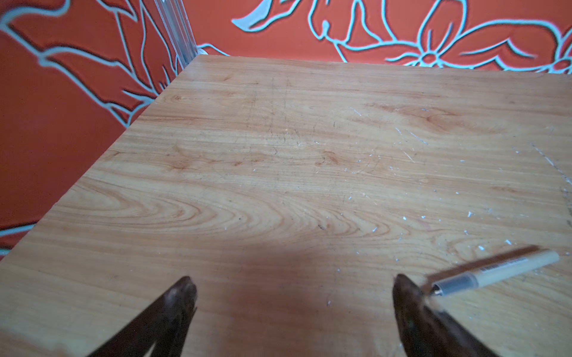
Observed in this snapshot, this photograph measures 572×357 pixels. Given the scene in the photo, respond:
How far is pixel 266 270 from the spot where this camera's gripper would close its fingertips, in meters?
0.085

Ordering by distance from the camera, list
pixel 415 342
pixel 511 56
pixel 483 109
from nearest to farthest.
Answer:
pixel 415 342 → pixel 483 109 → pixel 511 56

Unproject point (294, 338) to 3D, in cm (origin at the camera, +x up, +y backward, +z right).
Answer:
(-11.2, -14.4, 0.3)

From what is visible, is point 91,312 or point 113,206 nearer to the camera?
point 91,312

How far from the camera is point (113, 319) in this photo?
15.3 cm

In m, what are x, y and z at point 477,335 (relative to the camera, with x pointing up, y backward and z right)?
(-0.109, -0.142, 0.132)

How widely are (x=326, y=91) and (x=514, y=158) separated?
25.3 centimetres

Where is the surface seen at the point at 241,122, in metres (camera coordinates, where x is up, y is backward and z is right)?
(0.067, -0.292, -0.071)

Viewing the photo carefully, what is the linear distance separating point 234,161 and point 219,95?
14.9 centimetres

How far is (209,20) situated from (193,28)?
4.2 centimetres

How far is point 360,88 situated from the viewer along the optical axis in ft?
1.109

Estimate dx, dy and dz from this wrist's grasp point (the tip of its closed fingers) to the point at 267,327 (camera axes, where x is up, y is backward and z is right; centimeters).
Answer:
(-5.7, -5.4, -1.6)

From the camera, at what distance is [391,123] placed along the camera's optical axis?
283mm

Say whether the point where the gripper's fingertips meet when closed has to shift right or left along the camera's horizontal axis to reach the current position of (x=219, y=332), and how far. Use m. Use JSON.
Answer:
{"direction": "left", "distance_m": 0.051}

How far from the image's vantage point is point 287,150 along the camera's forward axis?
0.841 feet

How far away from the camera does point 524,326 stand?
14.5 cm

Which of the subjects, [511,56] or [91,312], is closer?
[91,312]

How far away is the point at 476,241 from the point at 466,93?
0.833 ft

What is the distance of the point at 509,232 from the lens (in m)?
0.186

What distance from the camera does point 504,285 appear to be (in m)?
0.160

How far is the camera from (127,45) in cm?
32.8

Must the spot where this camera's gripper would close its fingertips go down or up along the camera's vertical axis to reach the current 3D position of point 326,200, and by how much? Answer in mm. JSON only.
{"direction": "up", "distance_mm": 22}

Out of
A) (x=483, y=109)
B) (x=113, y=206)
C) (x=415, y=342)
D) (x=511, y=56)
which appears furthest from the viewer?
(x=511, y=56)

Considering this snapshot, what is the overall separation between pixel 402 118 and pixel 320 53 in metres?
0.234

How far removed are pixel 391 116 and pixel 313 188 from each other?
16.7 cm

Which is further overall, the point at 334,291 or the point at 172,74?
the point at 172,74

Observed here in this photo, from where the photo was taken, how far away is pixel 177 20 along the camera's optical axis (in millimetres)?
405
